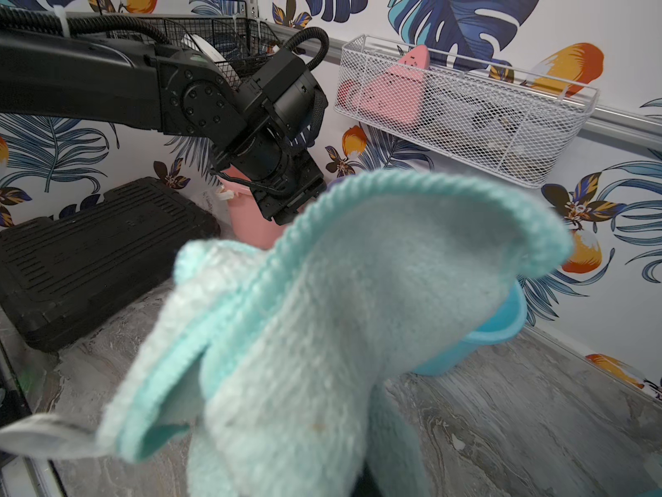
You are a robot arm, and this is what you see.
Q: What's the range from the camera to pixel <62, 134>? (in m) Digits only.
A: 0.533
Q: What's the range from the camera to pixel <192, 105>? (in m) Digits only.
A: 0.254
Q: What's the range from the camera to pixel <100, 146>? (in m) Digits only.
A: 0.592
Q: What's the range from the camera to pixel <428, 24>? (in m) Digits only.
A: 0.524
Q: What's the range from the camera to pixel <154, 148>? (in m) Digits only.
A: 0.682
